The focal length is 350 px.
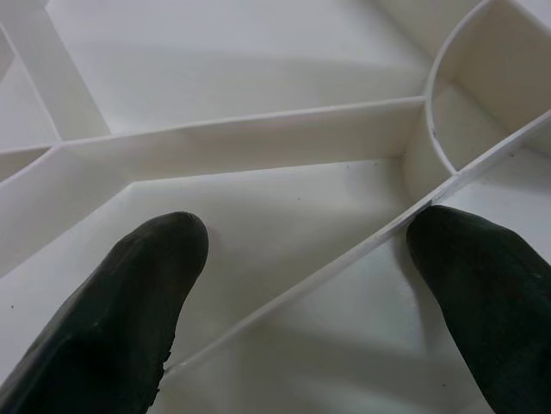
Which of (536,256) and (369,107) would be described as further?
(369,107)

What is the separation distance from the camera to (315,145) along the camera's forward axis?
0.350 feet

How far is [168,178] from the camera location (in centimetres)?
12.1

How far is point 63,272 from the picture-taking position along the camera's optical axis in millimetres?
120

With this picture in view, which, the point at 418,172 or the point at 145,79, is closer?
the point at 418,172

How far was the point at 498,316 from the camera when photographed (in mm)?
64

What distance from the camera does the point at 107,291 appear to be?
62 millimetres

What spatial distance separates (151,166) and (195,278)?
0.04 meters

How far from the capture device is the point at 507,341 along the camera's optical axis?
6.1 cm

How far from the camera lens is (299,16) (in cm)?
13.3

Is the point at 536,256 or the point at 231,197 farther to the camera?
the point at 231,197

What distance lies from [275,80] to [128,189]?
6.5 cm

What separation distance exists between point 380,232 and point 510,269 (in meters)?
0.04

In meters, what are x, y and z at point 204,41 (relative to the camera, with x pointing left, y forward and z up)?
(0.029, 0.138, 0.065)

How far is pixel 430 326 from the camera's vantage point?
95 millimetres

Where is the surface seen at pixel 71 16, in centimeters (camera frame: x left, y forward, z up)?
(9.2, 15.5, 8.5)

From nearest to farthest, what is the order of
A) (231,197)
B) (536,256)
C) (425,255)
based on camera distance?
(536,256), (425,255), (231,197)

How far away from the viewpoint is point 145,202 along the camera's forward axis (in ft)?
0.39

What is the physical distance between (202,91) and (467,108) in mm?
93

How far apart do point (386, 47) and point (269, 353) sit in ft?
0.35

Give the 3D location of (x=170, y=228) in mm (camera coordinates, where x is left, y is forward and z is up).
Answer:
(26, 85, -6)

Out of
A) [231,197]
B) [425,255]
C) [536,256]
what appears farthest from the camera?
[231,197]

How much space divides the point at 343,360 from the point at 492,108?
3.49 inches
